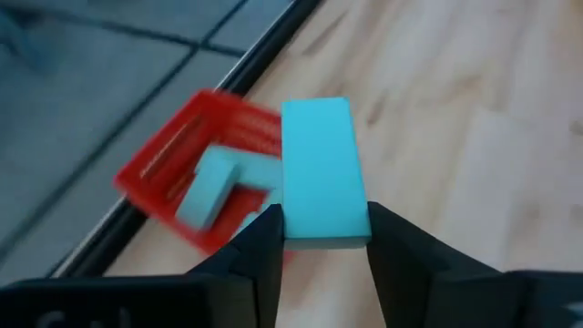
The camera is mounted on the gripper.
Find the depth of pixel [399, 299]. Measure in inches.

2.9 in

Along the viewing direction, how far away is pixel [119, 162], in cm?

150.4 cm

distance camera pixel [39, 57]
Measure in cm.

232.4 cm

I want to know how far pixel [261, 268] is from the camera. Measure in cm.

6.8 cm

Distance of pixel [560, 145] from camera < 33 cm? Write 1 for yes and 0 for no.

1

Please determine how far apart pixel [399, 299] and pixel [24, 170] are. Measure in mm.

2186 mm

